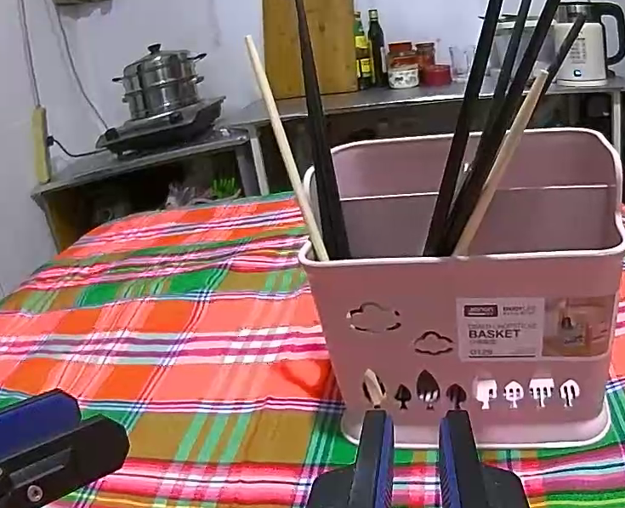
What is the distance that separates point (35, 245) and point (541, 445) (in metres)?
1.61

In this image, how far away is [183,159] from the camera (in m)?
1.41

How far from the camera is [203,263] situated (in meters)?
0.53

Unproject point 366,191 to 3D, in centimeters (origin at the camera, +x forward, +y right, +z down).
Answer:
(30.3, 3.1, -3.7)

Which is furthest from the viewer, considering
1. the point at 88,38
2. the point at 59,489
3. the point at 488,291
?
the point at 88,38

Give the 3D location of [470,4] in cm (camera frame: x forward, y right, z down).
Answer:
(155.7, 49.0, -84.4)

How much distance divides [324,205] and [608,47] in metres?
1.33

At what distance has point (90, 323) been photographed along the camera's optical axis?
0.47 m

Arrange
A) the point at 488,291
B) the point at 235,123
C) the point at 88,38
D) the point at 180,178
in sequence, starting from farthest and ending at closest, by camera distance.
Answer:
the point at 88,38 → the point at 180,178 → the point at 235,123 → the point at 488,291

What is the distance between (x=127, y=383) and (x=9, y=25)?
1504 mm

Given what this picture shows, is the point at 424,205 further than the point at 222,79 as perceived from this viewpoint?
No

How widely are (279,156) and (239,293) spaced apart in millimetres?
1180

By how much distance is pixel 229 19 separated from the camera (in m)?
1.70

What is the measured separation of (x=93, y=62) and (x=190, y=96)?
1.895ft

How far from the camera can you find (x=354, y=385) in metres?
0.26

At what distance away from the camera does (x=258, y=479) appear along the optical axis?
10.27 inches

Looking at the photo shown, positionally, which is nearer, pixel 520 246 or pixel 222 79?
pixel 520 246

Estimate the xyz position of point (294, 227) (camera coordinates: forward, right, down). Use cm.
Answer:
(57.1, -2.0, -2.9)

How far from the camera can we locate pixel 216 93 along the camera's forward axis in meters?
1.80

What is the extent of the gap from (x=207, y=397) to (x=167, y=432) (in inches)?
1.48

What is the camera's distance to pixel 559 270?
0.20 metres

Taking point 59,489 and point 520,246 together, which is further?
point 520,246

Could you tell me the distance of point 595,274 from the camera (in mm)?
191
